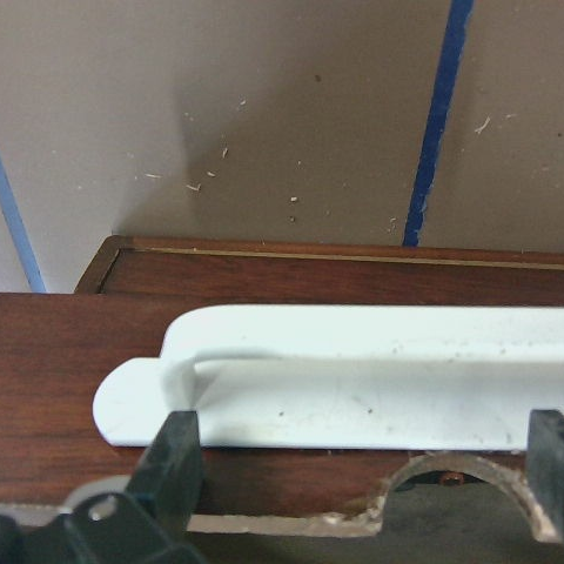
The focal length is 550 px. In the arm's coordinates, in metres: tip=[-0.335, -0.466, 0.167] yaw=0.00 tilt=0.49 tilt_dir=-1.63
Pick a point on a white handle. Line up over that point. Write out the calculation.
White handle: pixel (409, 336)
Spot straight below the gripper: (361, 378)
Offset right in the image ≈ 0.012 m
Offset up in the image ≈ 0.025 m
Image right, in the arm's axes = (cos(yaw), sin(yaw)) = (cos(0.00), sin(0.00)) = (1.000, 0.000)
Image up, in the arm's axes = (-sin(yaw), cos(yaw)) = (0.000, 1.000)
Move = offset right × image right + offset up × image up = 0.012 × (1.000, 0.000) + 0.025 × (0.000, 1.000) = (0.012, 0.025) m
New position = tip + move = (-0.335, -0.466) + (0.012, 0.025) = (-0.323, -0.441) m
Length of the move = √(0.012² + 0.025²) = 0.028 m
Lined up before moving (within 0.02 m)? 0.028 ≥ 0.02, so no
